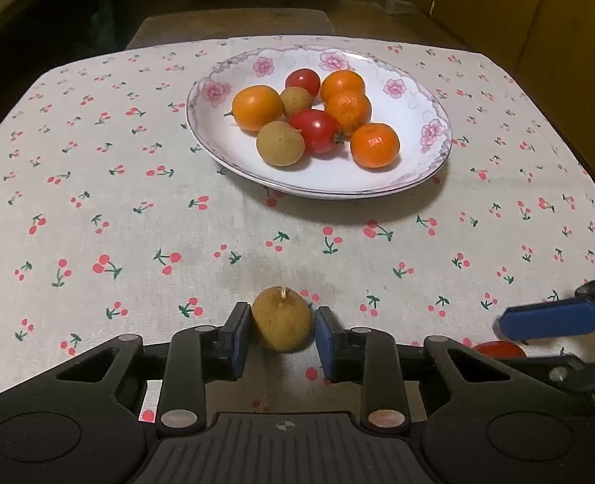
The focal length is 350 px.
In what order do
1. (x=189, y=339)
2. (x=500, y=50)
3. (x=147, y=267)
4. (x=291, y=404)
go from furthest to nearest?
1. (x=500, y=50)
2. (x=147, y=267)
3. (x=291, y=404)
4. (x=189, y=339)

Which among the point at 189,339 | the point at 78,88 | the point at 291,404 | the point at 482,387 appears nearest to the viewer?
the point at 482,387

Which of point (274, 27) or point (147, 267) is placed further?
point (274, 27)

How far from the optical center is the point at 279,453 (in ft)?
0.17

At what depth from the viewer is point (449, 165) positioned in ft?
0.84

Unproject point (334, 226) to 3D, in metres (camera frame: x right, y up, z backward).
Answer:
(0.022, 0.009, -0.212)

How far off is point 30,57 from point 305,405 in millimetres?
628

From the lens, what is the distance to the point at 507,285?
19.8 cm

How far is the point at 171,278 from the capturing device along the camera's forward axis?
0.599 ft

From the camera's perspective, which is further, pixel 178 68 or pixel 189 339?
pixel 178 68

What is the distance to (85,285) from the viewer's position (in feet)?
0.57

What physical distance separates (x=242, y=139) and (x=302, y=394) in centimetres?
17.0

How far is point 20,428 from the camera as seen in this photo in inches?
1.73

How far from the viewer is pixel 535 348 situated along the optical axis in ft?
0.57

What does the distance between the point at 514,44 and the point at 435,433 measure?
0.96m

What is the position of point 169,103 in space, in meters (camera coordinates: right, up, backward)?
(-0.112, 0.121, -0.277)

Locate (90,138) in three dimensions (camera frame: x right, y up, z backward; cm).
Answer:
(-16.9, 8.4, -24.3)

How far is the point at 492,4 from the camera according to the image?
67.4cm

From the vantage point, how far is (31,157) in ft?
0.74

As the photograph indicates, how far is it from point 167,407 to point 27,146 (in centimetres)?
29.5

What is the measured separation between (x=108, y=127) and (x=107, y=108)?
33 mm

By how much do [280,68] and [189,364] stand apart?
0.27 meters
